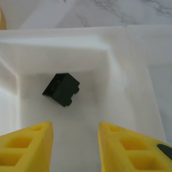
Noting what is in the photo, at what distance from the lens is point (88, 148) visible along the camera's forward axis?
166mm

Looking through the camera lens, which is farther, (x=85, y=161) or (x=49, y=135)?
(x=85, y=161)

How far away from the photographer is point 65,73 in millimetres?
148

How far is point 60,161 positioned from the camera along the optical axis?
0.514 feet

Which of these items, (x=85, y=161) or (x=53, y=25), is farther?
(x=53, y=25)

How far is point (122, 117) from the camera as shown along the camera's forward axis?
0.399 feet

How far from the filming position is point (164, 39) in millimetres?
135

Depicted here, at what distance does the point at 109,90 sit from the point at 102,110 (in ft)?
0.117

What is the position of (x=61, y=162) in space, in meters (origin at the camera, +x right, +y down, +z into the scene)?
(-0.028, 0.086, 0.157)

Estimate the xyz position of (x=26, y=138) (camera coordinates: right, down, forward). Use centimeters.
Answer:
(-3.0, 2.7, 6.9)

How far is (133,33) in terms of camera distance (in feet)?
0.403

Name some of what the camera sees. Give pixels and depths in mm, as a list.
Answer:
- lone black lego (61, 88): 144 mm

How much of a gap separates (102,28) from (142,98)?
0.065 metres

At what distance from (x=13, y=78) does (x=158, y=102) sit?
7.42 inches

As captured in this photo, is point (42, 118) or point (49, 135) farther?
point (42, 118)

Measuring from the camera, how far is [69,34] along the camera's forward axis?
0.112 m

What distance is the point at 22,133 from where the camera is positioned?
0.071 m

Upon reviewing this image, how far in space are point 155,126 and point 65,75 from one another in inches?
3.60
